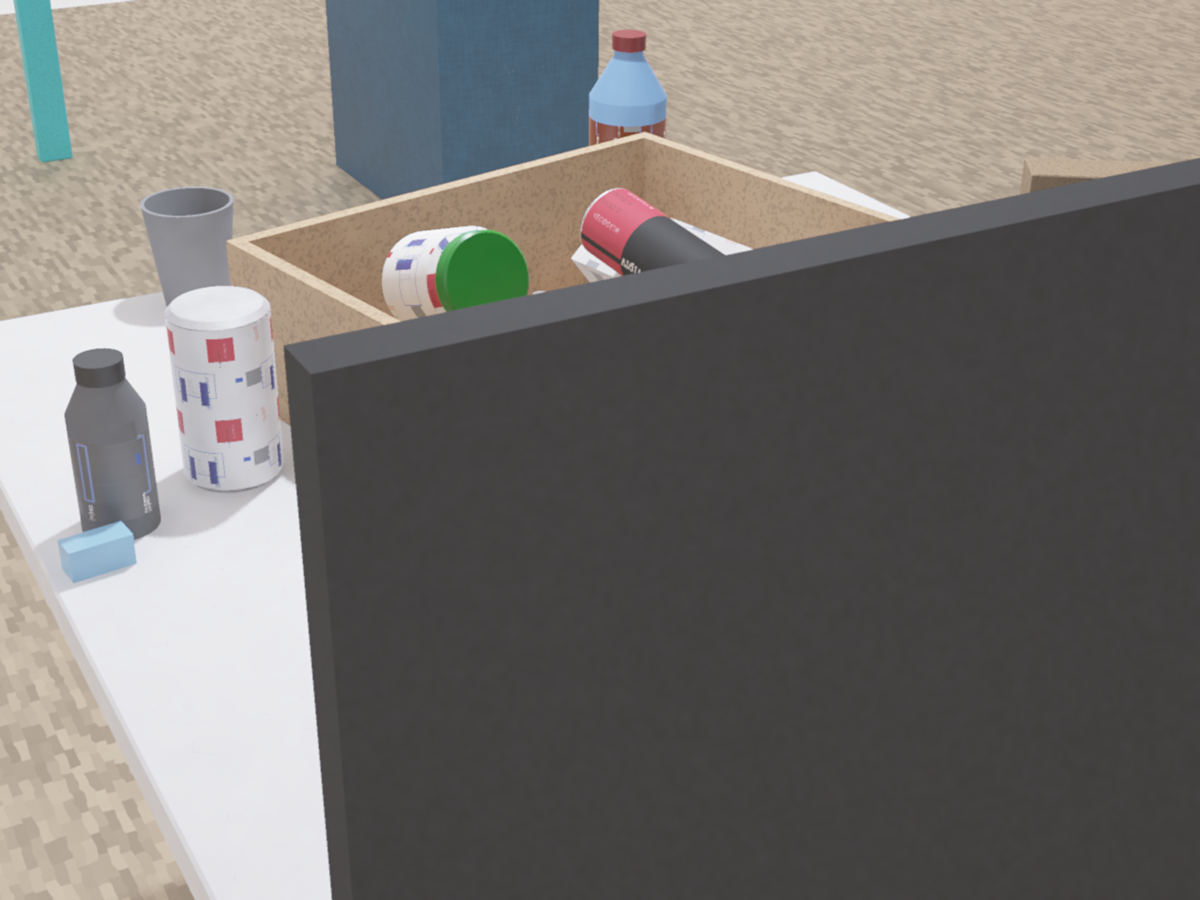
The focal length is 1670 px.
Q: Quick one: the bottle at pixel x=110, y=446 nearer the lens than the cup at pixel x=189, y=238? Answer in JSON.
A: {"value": true}
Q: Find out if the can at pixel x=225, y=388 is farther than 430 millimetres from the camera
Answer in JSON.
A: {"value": true}
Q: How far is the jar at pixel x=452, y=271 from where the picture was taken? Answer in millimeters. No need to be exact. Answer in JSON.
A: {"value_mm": 1117}
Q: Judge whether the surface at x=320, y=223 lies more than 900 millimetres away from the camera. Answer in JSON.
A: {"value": true}
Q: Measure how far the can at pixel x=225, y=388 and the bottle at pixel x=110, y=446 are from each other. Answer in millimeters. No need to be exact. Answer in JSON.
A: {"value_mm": 85}
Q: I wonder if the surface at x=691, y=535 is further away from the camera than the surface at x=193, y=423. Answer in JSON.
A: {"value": false}
